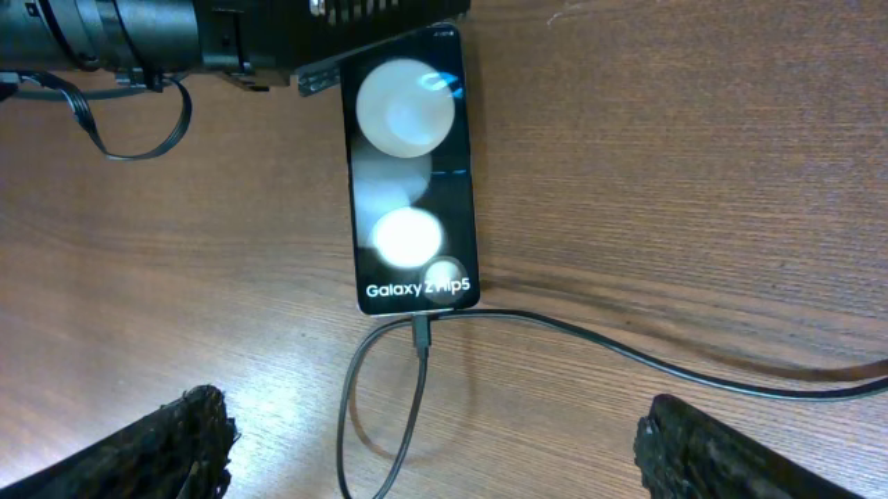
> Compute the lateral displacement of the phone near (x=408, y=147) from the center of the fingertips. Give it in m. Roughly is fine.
Left by 0.02 meters.
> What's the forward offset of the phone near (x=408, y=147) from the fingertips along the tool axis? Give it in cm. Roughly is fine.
19 centimeters.
